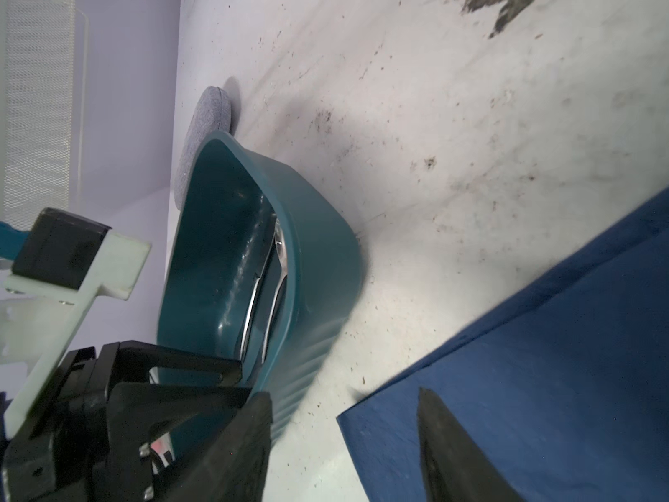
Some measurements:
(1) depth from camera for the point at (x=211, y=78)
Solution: Approx. 36.9 centimeters.
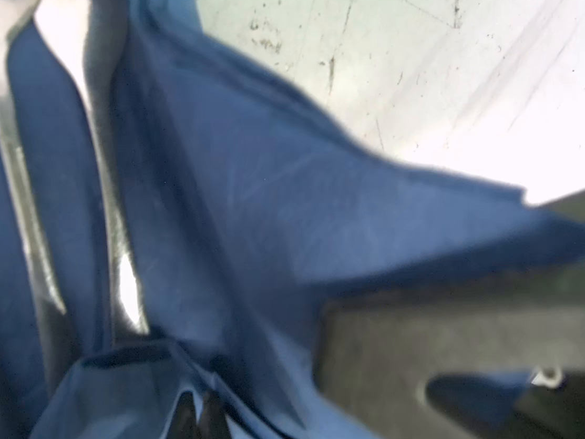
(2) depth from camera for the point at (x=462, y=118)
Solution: Approx. 22.4 centimeters.
